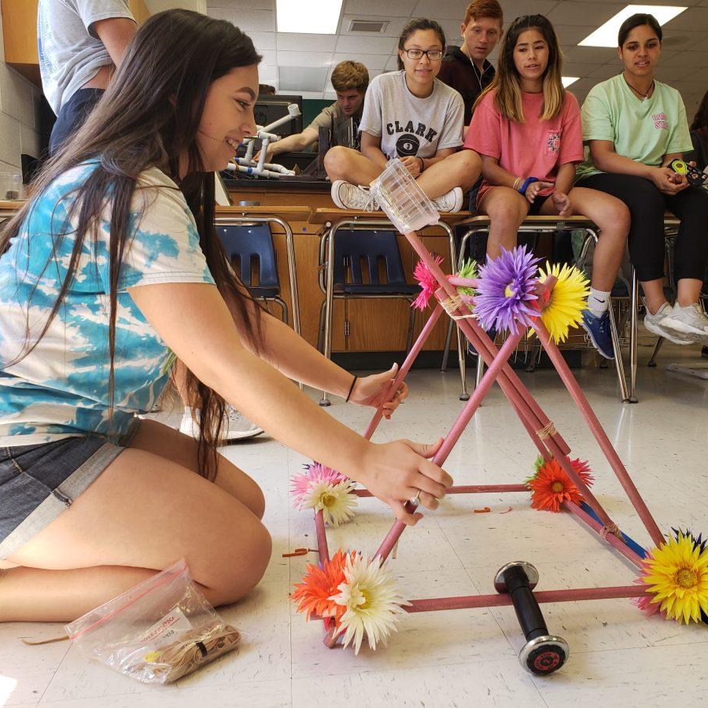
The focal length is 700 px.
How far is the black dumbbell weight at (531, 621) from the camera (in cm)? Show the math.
Edge pixels: (506, 564), (551, 674)
Physical span ≈ 14.8 cm
Span in pixels = √((551 − 506)² + (674 − 564)²) = 119 px
Distance = focal length × physical span ÷ span in pixels = 700 × 14.8 ÷ 119 = 87.1 cm
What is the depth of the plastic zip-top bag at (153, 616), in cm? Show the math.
Edge pixels: (83, 652), (198, 588)
Physical span ≈ 17.1 cm
Span in pixels = √((198 − 83)² + (652 − 588)²) = 132 px
Distance = focal length × physical span ÷ span in pixels = 700 × 17.1 ÷ 132 = 90.7 cm
